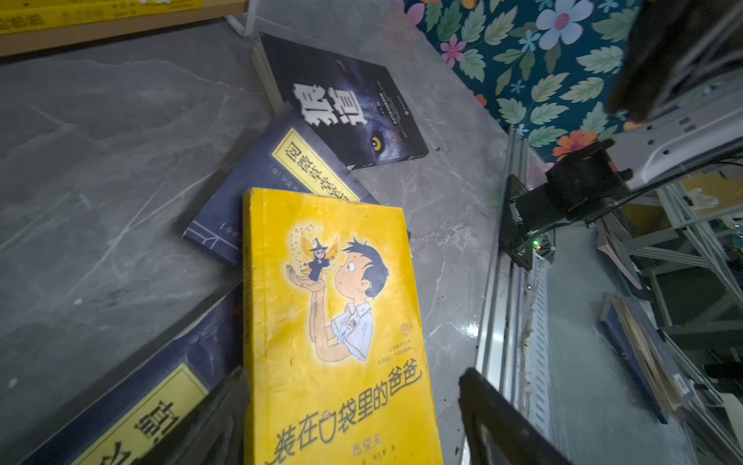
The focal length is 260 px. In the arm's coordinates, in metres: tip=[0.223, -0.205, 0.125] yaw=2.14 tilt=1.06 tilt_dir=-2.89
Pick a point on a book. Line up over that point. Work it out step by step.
Book: pixel (336, 365)
Spot straight below the gripper: (293, 384)
Gap right in the picture ~ 0.030 m
Gap up in the picture ~ 0.010 m
Picture right, in the arm's axes = (cos(yaw), sin(yaw)) = (cos(2.14), sin(2.14)) = (-0.539, 0.842)
Picture up, in the arm's axes = (-sin(yaw), cos(yaw)) = (-0.842, -0.539)
Move = gap right * picture right + gap up * picture up = 0.030 * (-0.539, 0.842) + 0.010 * (-0.842, -0.539) = (-0.025, 0.020) m
New position = tip + move = (0.223, -0.205) + (-0.025, 0.020) = (0.198, -0.185) m
Length of the move = sqrt((-0.025)**2 + 0.020**2) = 0.032 m
Lined up before the move (within 0.02 m)? 0.032 >= 0.02, so no
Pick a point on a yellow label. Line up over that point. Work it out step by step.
Yellow label: pixel (292, 154)
Spot straight below the gripper: (293, 384)
Gap right in the picture ~ -0.022 m
Gap up in the picture ~ 0.165 m
Picture right, in the arm's axes = (cos(yaw), sin(yaw)) = (cos(2.14), sin(2.14)) = (-0.539, 0.842)
Picture up, in the arm's axes = (-sin(yaw), cos(yaw)) = (-0.842, -0.539)
Move = gap right * picture right + gap up * picture up = -0.022 * (-0.539, 0.842) + 0.165 * (-0.842, -0.539) = (-0.127, -0.107) m
New position = tip + move = (0.223, -0.205) + (-0.127, -0.107) = (0.096, -0.312) m
Length of the move = sqrt((-0.127)**2 + (-0.107)**2) = 0.166 m
Lined up before the move (within 0.02 m)? 0.166 >= 0.02, so no
